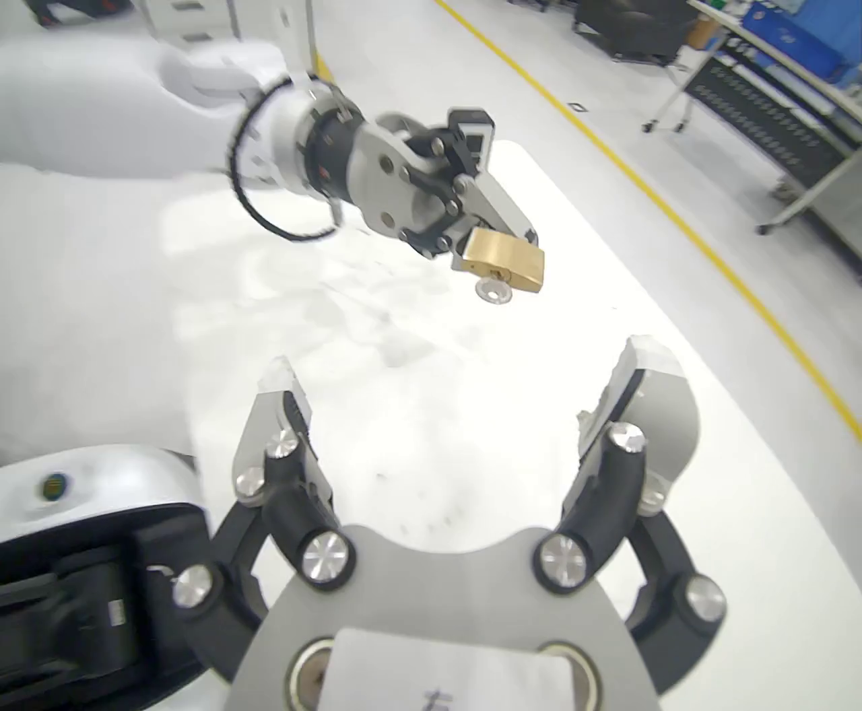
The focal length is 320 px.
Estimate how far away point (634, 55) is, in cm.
349.5
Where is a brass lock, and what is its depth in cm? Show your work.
Location: (498, 255)
Endpoints: (466, 245), (543, 272)
Size in the image = √((543 − 466)² + (272 − 245)²) = 82 px
True size ≈ 4.6 cm
Depth = focal length × true size / size in the image = 320 × 4.6 / 82 = 18.0 cm
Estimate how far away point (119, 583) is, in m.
0.47
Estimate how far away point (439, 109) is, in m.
2.13
